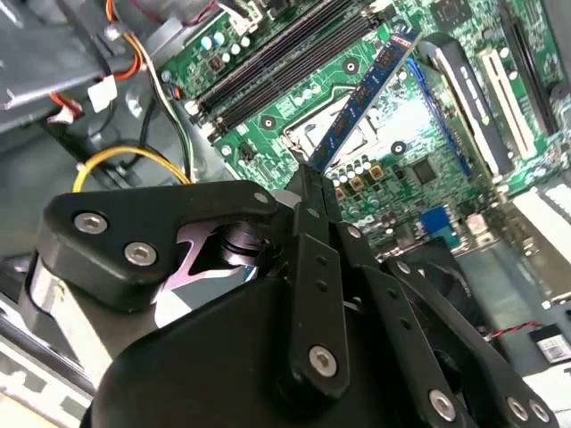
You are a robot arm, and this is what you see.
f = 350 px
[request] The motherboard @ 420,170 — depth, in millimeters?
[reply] 291 millimeters
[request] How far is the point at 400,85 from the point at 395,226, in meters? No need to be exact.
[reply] 0.13 meters
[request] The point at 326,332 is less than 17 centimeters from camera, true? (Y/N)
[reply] Y
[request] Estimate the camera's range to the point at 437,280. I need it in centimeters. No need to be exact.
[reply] 24 centimeters
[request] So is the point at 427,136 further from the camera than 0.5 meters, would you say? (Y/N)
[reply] N
